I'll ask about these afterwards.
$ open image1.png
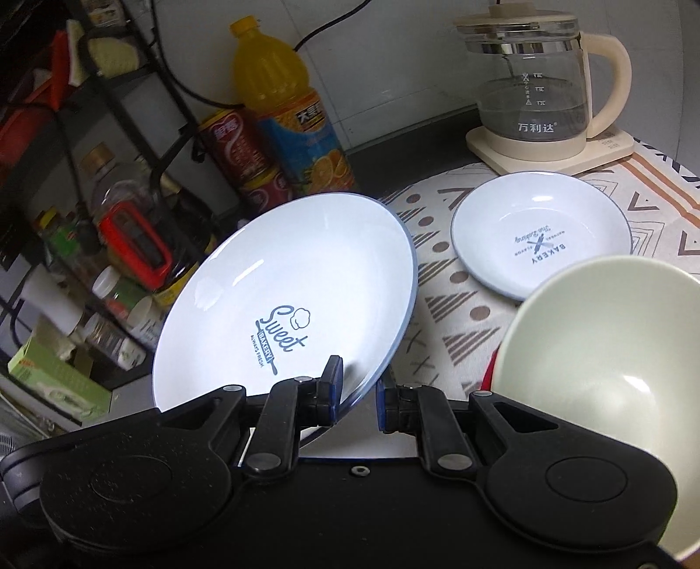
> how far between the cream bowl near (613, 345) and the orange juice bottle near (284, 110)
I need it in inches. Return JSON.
{"result_in": 13.7}
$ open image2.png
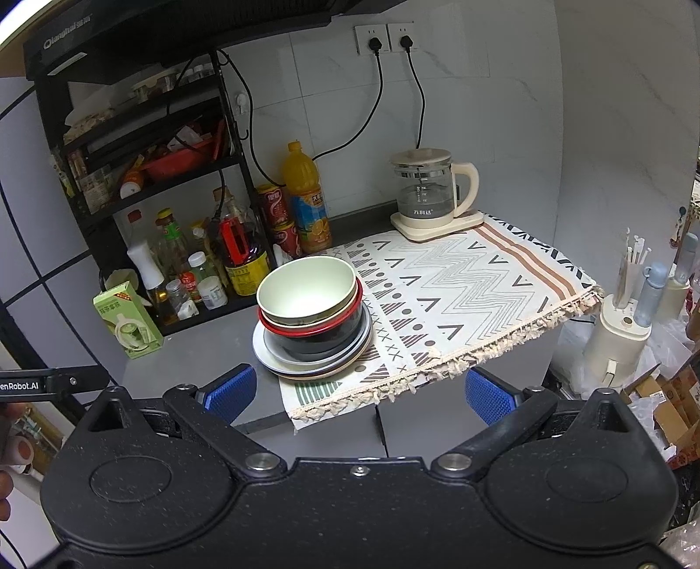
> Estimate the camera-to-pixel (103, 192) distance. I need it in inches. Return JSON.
{"result_in": 19.4}
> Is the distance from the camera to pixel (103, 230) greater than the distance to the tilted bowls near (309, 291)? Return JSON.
{"result": true}
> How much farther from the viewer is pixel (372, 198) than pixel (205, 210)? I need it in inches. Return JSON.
{"result_in": 6.5}
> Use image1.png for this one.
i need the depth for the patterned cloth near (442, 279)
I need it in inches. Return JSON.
{"result_in": 11.3}
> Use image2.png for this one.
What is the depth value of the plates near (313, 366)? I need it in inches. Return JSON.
{"result_in": 17.7}
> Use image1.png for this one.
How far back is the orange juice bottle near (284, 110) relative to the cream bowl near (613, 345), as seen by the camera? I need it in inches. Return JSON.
{"result_in": 5.9}
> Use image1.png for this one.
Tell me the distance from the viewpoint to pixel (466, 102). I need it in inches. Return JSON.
{"result_in": 16.1}
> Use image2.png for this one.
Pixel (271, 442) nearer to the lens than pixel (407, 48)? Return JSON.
{"result": true}
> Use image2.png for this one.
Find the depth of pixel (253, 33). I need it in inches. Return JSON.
{"result_in": 19.0}
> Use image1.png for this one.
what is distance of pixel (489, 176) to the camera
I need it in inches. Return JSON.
{"result_in": 13.8}
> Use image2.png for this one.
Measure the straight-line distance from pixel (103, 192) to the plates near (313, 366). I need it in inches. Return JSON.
{"result_in": 22.0}
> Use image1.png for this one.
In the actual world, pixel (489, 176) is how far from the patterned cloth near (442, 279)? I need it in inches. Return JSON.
{"result_in": 6.4}
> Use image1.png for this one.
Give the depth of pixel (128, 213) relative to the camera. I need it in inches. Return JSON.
{"result_in": 9.1}
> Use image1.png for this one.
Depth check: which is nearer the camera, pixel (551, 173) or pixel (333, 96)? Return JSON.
{"result": "pixel (551, 173)"}
